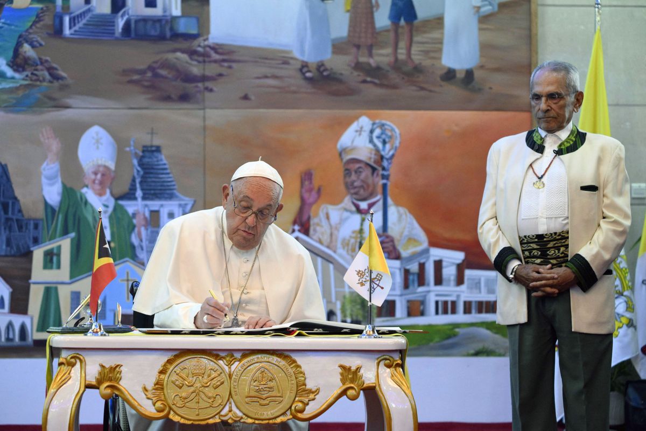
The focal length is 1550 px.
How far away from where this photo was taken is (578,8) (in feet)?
40.4

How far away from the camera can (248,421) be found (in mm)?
5109

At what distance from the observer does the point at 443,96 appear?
12344 mm

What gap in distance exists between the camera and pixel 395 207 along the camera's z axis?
1227 cm

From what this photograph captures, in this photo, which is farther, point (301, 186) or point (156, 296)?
point (301, 186)

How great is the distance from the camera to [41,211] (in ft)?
39.0

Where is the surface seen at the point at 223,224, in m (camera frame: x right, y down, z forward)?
(-0.47, 0.04, 7.30)

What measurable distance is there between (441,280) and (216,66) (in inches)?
96.0

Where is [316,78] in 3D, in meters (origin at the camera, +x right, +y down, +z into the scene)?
(-0.05, -1.08, 12.24)

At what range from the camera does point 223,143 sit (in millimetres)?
12133

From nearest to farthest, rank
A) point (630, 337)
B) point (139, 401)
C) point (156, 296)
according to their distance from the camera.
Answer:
point (139, 401) < point (156, 296) < point (630, 337)

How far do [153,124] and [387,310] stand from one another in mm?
2332

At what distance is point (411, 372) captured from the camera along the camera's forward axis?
39.3ft

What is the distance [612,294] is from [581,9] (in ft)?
17.4

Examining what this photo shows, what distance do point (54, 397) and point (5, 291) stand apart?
697cm

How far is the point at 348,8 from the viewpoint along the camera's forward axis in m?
12.3

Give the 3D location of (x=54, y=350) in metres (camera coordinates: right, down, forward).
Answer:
(-0.93, 0.47, 5.36)

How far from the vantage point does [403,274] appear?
12219 mm

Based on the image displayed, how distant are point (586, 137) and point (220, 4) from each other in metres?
5.04

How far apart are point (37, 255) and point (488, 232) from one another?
16.6 ft

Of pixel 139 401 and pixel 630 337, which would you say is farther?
pixel 630 337

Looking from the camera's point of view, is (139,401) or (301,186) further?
(301,186)

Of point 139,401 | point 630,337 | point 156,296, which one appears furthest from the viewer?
point 630,337
